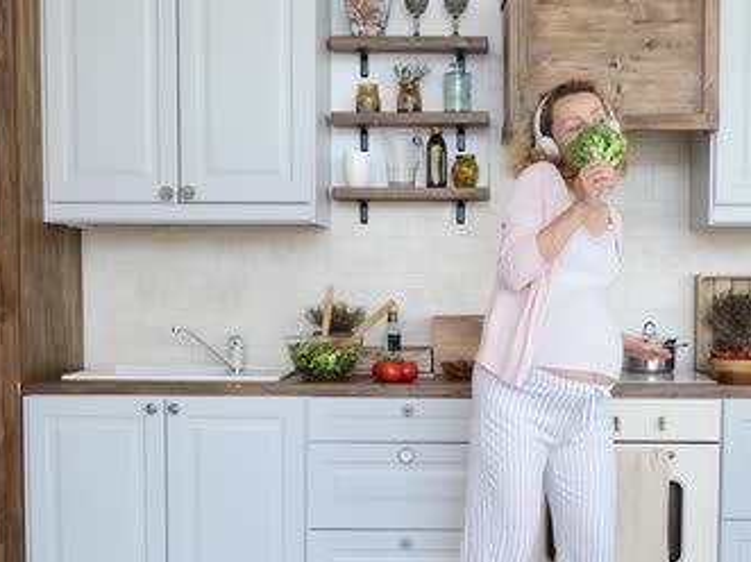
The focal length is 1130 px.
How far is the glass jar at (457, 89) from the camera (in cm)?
378.7
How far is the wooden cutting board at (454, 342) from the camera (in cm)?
387.9
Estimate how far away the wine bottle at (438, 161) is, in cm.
383.6
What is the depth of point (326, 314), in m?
3.843
